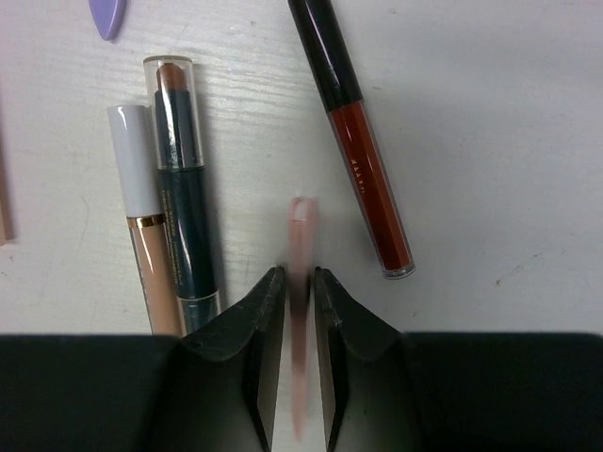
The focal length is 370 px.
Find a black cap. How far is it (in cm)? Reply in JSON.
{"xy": [327, 56], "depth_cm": 12.1}
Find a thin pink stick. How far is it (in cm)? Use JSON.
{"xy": [301, 227], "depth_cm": 14.2}
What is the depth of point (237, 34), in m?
0.127
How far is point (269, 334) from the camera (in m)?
0.094
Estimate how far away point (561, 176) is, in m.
0.136
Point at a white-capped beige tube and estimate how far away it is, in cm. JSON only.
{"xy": [146, 236], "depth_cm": 13.7}
